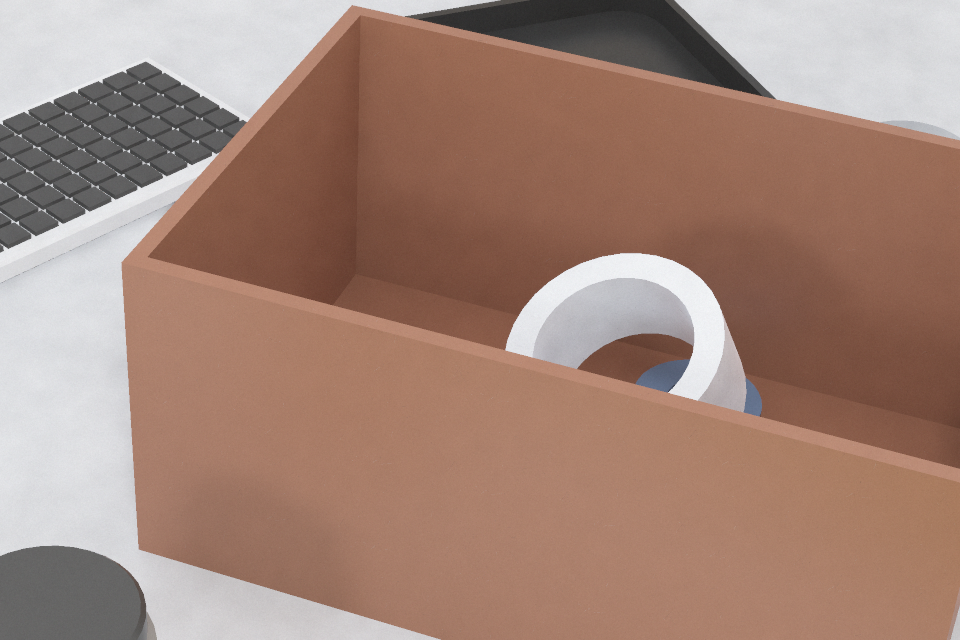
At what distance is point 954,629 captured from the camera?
3.404ft

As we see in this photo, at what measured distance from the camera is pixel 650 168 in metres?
1.134

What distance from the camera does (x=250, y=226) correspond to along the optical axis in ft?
3.503

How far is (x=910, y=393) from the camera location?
1155mm

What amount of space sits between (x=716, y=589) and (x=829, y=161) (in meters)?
0.261

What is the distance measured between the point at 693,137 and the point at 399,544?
27.4 cm

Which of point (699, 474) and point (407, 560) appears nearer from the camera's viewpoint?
point (699, 474)

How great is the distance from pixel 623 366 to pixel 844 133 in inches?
7.40

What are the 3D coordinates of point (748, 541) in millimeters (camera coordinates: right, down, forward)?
(113, 93, 916)

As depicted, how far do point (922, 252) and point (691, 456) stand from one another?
10.27 inches

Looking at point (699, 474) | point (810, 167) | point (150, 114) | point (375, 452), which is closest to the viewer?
point (699, 474)

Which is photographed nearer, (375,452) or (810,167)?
(375,452)

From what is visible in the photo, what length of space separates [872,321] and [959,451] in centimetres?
8.2

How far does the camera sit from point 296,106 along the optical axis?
1.087m

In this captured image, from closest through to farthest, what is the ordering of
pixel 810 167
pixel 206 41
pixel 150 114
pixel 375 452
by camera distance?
1. pixel 375 452
2. pixel 810 167
3. pixel 150 114
4. pixel 206 41

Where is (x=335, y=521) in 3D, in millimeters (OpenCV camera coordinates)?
(-66, 92, 996)

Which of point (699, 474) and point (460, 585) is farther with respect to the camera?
point (460, 585)

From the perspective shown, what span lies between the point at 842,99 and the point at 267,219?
49.9cm

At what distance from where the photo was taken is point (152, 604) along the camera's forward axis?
40.35 inches

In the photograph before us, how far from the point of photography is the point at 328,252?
46.80 inches

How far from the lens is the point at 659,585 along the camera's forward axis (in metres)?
0.948

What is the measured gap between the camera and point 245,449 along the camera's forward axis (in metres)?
0.991

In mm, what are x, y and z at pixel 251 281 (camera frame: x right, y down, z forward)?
(-114, -19, 1088)
